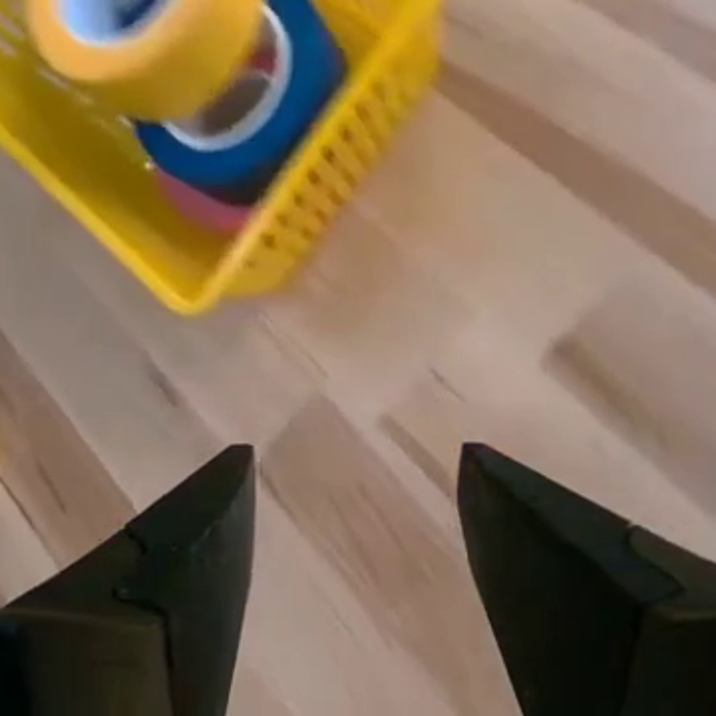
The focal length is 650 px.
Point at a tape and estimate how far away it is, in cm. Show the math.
Location: (154, 52)
Opposite edges: (46, 60), (243, 60)
Apparent size = 243 - 46 = 197 px
Actual size ≈ 5.1 cm
Depth = focal length * actual size / apparent size = 650 * 5.1 / 197 = 16.8 cm
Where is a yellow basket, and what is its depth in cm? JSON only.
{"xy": [68, 140], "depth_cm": 22.7}
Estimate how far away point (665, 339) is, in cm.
17.4
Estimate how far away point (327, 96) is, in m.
0.171
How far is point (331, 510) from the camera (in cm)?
20.8
